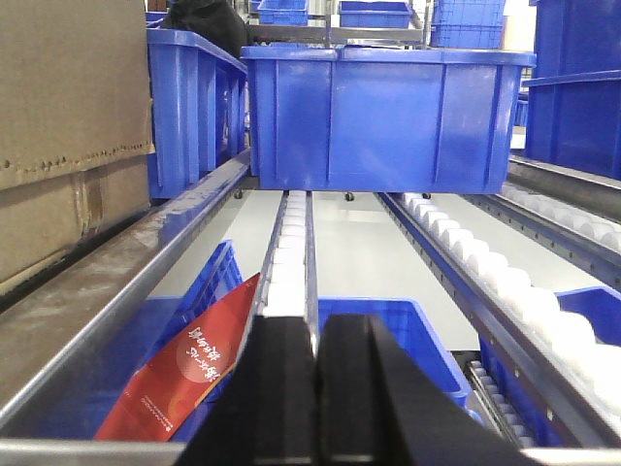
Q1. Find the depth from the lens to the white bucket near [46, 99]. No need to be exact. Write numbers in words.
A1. not visible

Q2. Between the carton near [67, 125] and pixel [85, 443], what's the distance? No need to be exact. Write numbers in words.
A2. two hundred twenty-seven millimetres

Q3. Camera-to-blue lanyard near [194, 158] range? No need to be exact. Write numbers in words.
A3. not in view

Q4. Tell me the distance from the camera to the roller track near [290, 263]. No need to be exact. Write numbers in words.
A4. three hundred fifty-two millimetres

